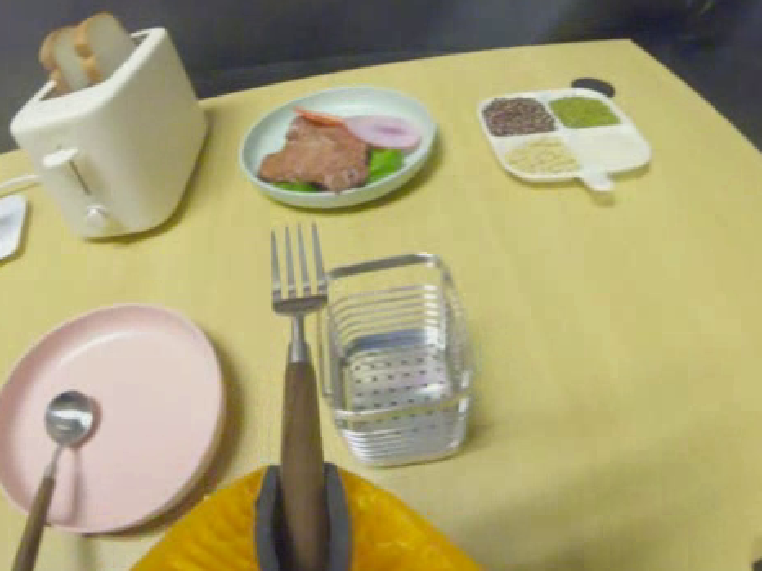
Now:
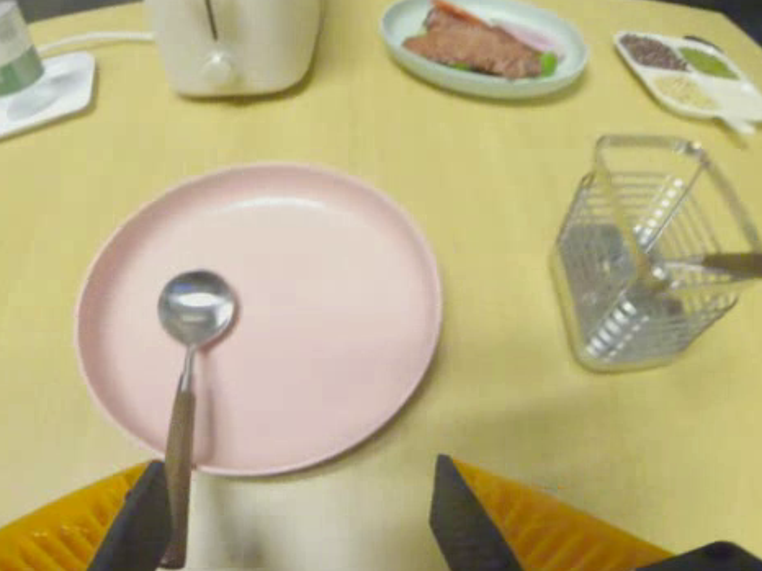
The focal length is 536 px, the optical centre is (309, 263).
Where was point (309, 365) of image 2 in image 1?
[141, 461]
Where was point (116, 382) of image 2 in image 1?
[18, 474]
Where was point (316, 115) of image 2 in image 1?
[182, 246]
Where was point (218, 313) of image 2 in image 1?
[81, 422]
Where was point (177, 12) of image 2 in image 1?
[53, 176]
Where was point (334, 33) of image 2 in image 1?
[214, 155]
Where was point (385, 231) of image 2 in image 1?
[201, 352]
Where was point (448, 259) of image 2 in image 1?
[259, 370]
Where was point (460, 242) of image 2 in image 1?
[272, 354]
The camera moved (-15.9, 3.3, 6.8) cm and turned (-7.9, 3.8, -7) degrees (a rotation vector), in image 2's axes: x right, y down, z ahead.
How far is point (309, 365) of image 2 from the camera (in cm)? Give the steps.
In image 1: (141, 461)
Lens distortion: too large to triangulate
Depth ~ 28.6 cm
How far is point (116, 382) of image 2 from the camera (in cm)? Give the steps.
In image 1: (18, 474)
Lens distortion: too large to triangulate
Depth ~ 27.6 cm
